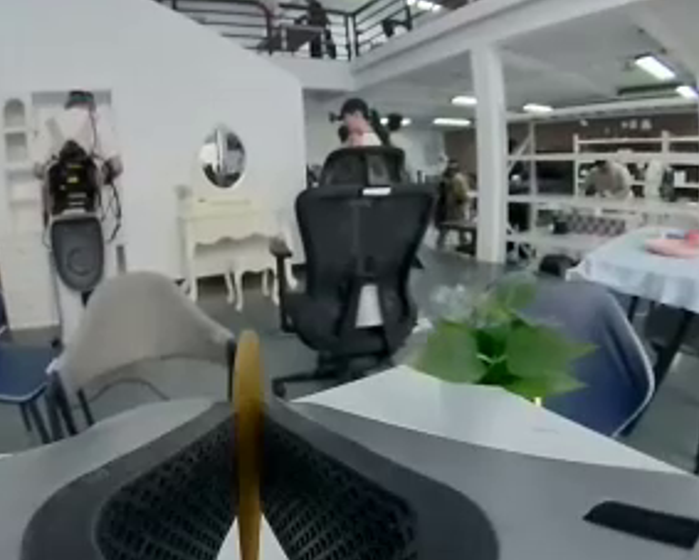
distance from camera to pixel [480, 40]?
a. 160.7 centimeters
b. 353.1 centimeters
b.

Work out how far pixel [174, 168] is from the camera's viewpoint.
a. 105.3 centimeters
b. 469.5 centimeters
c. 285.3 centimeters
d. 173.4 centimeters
c.

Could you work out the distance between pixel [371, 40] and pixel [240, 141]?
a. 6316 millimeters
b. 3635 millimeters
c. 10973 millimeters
b.

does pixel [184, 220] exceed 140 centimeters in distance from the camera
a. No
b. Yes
b.

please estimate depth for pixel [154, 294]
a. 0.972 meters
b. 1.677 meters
a.

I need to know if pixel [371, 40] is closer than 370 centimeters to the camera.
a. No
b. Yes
a.

